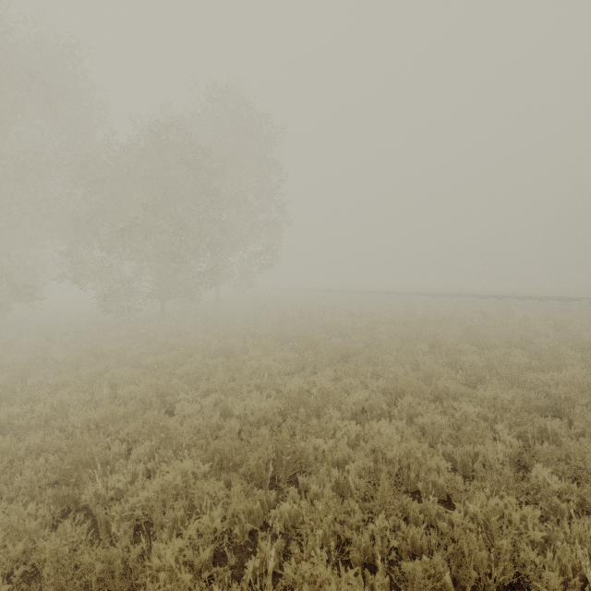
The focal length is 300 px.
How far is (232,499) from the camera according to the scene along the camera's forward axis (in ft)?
11.5

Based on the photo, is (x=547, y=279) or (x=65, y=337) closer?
(x=65, y=337)

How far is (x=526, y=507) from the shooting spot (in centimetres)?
314

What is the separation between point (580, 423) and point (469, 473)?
2.66 meters

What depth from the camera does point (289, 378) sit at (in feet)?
27.8

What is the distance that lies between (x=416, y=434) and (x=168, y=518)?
4083mm

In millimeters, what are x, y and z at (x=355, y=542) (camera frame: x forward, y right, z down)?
(3281, 661, 2743)

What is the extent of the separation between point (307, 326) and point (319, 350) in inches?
168

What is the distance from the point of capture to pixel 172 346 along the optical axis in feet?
38.8

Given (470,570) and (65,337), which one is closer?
(470,570)

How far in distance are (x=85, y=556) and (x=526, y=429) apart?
6.49 m

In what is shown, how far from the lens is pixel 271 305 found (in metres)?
23.4

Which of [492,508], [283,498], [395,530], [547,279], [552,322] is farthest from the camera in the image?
[547,279]

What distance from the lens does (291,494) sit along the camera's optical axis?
4.12 m

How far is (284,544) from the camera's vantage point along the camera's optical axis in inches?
129

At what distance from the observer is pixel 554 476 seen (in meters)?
3.89

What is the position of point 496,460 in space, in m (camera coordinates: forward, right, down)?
(4.22, 2.87, 2.36)

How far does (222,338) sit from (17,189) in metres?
14.0

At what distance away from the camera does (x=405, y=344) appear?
1164 cm

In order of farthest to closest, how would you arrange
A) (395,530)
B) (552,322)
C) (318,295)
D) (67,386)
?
(318,295) > (552,322) > (67,386) > (395,530)

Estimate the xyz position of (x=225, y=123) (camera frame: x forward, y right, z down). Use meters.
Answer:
(21.42, -5.05, -12.48)

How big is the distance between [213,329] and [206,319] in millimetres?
4088

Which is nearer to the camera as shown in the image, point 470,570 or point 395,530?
point 470,570
